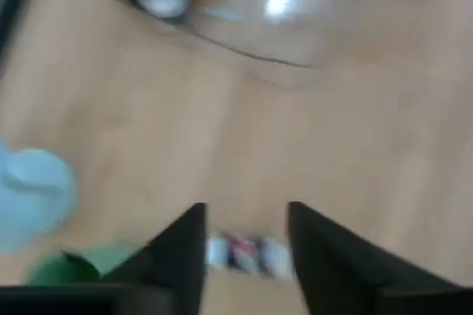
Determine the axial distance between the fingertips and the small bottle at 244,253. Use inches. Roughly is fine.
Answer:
~7 inches
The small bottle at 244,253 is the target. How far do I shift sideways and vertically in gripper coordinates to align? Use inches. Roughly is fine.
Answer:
right 1 inch; down 6 inches
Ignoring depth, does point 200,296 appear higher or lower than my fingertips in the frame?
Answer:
lower
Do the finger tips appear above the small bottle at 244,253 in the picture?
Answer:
yes
